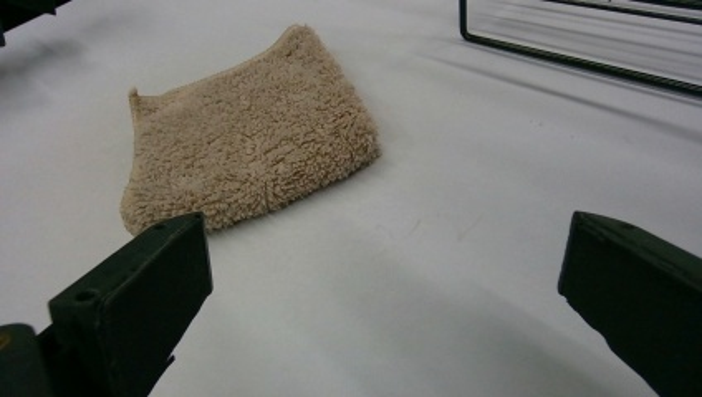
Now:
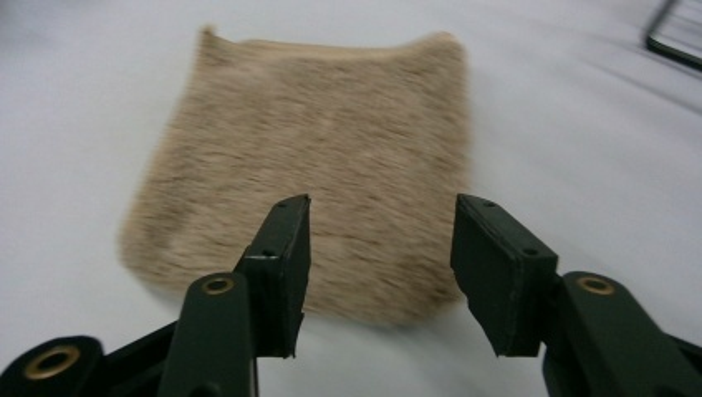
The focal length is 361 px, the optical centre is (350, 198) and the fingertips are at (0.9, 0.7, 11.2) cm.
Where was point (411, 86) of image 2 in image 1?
[288, 61]
